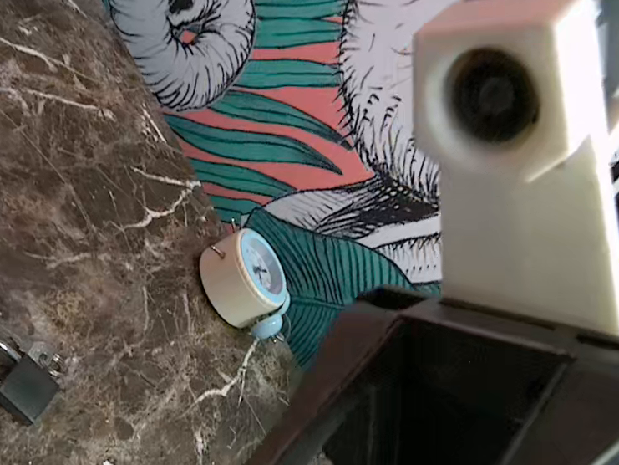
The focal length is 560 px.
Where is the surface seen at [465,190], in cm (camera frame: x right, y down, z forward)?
(4.0, -0.9, 14.8)

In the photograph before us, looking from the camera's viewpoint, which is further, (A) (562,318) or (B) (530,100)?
(A) (562,318)

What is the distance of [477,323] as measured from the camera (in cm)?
15.0

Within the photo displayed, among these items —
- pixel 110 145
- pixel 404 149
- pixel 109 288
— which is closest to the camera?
pixel 109 288

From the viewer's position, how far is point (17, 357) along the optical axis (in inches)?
13.00

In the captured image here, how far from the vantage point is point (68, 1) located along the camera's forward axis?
0.609 m

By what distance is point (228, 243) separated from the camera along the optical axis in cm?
56.0

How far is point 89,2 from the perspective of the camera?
0.646m

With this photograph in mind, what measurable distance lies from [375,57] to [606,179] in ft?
1.839

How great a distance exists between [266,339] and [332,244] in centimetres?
15.2

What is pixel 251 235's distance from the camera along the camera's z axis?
0.578 m

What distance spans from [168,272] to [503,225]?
415mm

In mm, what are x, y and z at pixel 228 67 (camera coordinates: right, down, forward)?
(-100, -183, 721)

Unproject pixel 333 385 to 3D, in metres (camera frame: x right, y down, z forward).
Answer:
(0.006, 0.035, 0.135)

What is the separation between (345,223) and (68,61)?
33.6 centimetres

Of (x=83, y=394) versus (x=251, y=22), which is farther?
(x=251, y=22)

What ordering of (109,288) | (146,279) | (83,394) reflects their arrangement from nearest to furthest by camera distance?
(83,394)
(109,288)
(146,279)

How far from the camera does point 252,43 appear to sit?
0.707m

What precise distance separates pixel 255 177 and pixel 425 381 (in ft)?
1.935

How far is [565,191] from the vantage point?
0.133 m

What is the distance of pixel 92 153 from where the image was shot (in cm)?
51.4

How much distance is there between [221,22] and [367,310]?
622 mm
